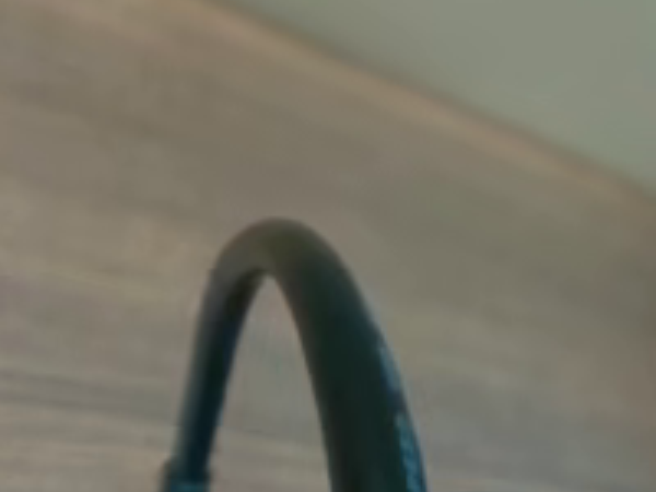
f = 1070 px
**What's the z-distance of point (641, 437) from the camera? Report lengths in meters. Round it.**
Roughly 0.65 m.

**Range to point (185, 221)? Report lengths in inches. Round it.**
20 in.

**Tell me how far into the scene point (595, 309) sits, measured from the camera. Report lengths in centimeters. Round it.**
Roughly 67 cm.

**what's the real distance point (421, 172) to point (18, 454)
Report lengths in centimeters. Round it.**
Approximately 29 cm.

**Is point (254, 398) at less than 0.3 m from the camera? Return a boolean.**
false

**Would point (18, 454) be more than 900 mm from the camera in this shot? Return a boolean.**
false

